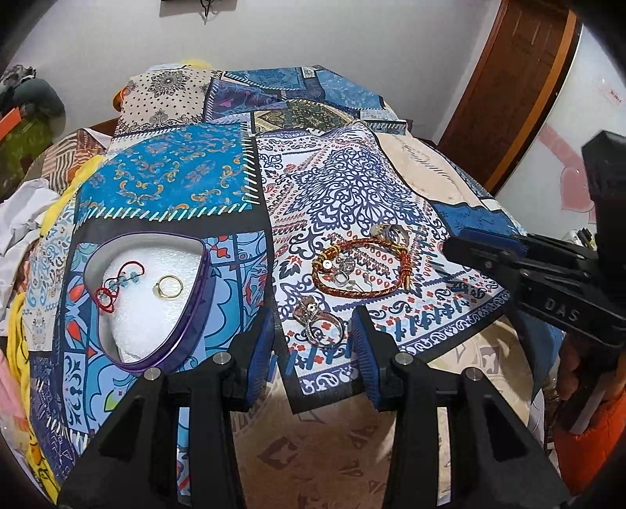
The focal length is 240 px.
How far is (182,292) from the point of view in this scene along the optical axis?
0.446 ft

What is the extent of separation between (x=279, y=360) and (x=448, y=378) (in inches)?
3.02

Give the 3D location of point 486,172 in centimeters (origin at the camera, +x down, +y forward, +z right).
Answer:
(-60.9, 142.2, 131.6)

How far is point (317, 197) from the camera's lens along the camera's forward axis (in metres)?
0.193

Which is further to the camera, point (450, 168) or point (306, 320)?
point (450, 168)

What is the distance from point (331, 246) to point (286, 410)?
106mm

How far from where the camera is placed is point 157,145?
24.4 centimetres

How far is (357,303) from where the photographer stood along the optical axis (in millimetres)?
138

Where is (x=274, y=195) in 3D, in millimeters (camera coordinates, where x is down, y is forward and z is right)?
(-58, 238, -40)

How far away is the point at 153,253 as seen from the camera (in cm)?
14.8

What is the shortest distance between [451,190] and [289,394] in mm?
298

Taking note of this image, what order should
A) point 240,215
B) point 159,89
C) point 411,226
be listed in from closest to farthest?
1. point 411,226
2. point 240,215
3. point 159,89

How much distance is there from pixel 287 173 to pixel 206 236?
0.119 m

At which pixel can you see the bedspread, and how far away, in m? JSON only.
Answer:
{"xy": [333, 188], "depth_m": 0.195}

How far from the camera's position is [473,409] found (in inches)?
1.89

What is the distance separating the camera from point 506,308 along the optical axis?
127 millimetres

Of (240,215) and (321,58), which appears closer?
(240,215)

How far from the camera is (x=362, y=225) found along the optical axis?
0.180 metres

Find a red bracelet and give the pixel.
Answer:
(117, 284)
